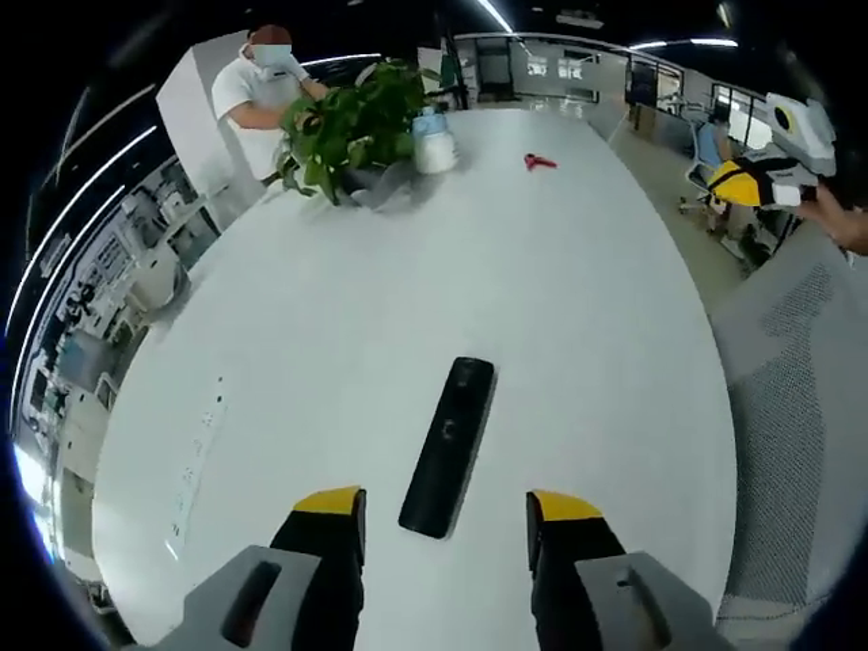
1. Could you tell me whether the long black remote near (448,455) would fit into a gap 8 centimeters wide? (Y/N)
Y
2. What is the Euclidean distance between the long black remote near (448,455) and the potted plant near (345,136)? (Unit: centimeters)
53.6 centimeters
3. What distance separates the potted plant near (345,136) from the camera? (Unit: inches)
15.3 inches
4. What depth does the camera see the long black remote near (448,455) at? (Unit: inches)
8.2 inches
